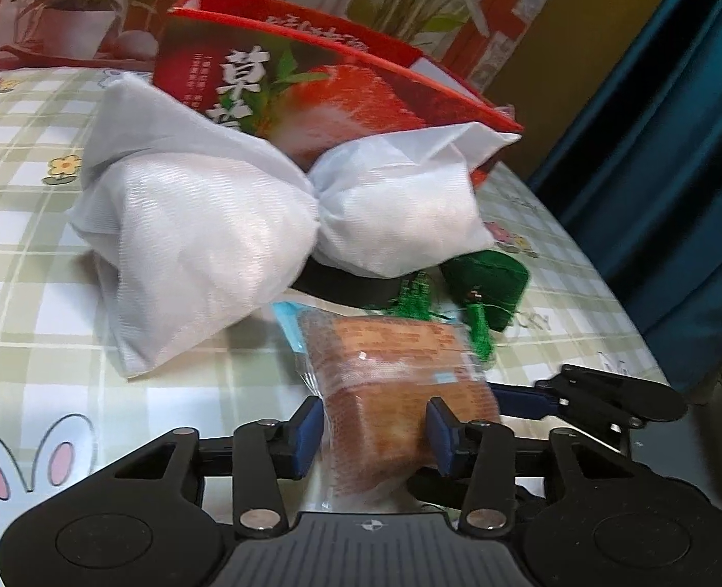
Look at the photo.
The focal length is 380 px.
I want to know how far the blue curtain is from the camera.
Close to 47.4 centimeters.

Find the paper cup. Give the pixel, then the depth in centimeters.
I'd need a view that shows the paper cup, and this one doesn't.

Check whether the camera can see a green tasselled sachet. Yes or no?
yes

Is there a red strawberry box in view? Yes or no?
yes

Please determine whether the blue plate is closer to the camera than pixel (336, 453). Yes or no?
I can't tell, because I don't see any blue plate.

